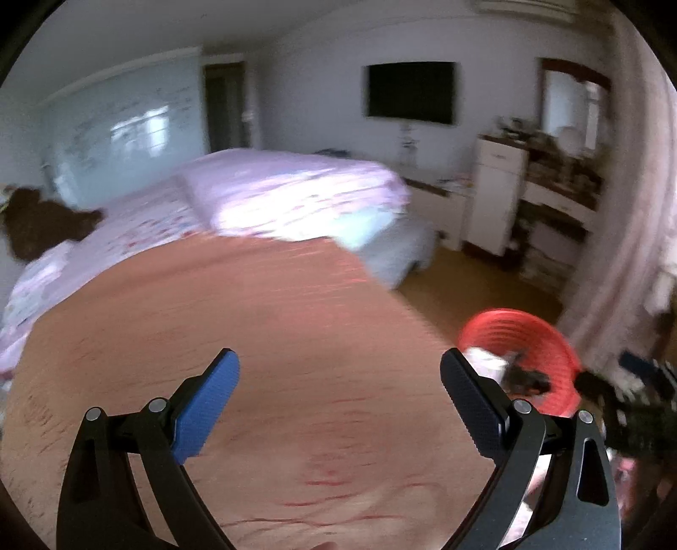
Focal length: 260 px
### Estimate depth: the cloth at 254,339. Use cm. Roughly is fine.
Close to 25 cm.

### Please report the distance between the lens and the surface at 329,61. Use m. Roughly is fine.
Depth: 2.05 m.

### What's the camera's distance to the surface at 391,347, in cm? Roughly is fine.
It's 25 cm away.

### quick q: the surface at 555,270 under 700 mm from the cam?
no

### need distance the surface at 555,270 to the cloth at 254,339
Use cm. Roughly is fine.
Estimated: 164 cm.

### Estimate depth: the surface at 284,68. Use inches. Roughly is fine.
Its depth is about 101 in.

